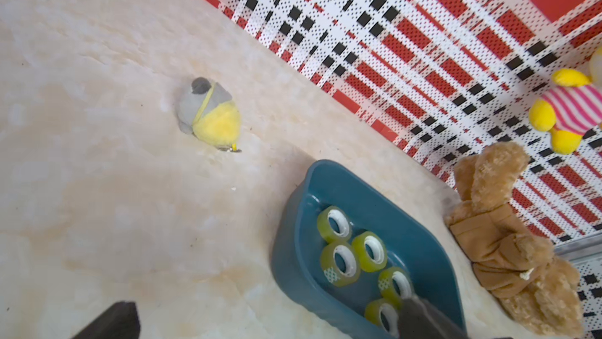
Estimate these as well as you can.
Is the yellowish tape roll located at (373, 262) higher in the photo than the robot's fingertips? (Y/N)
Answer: Y
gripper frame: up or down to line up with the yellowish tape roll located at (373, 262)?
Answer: down
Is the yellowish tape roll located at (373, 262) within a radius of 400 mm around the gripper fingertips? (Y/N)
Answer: Y
